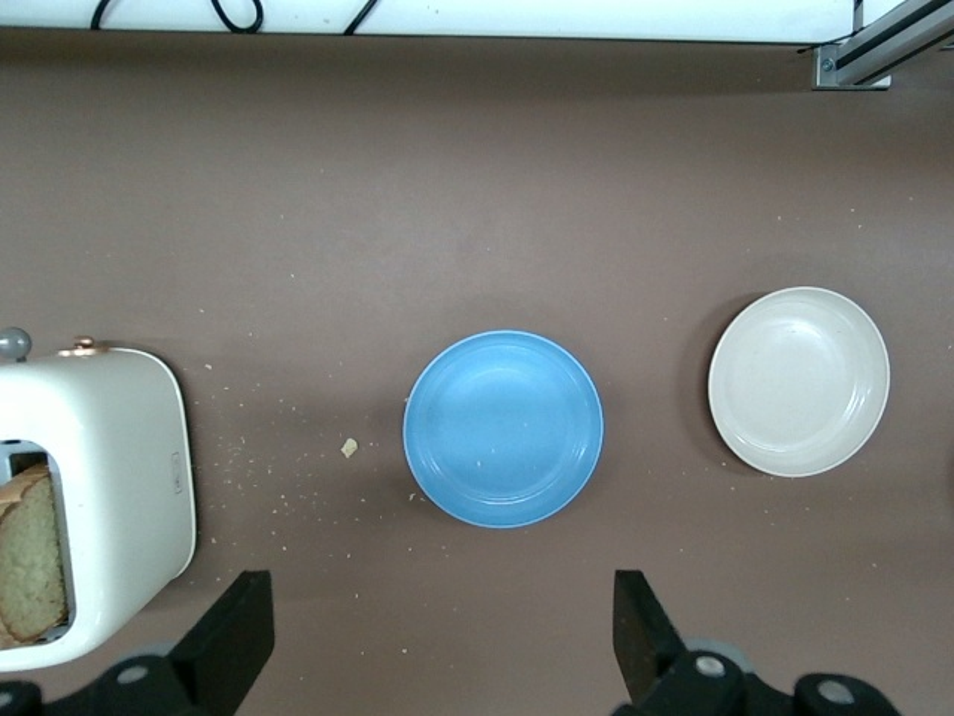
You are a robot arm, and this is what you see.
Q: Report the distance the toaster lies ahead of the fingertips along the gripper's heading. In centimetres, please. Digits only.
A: 25.5
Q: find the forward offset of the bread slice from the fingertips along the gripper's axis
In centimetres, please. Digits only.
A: 21.7
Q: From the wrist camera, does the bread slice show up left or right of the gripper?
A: left
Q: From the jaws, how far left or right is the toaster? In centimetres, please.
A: left by 26.8
